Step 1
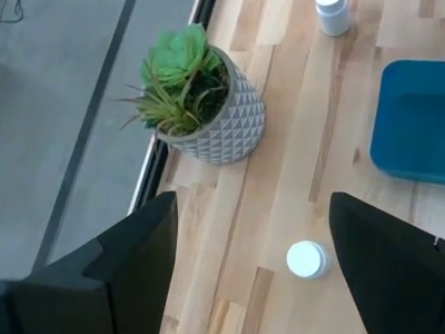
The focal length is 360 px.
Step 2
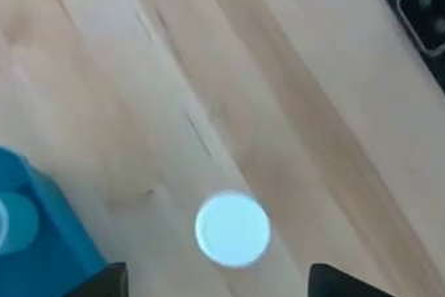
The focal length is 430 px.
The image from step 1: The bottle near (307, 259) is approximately 4.4 cm in width.
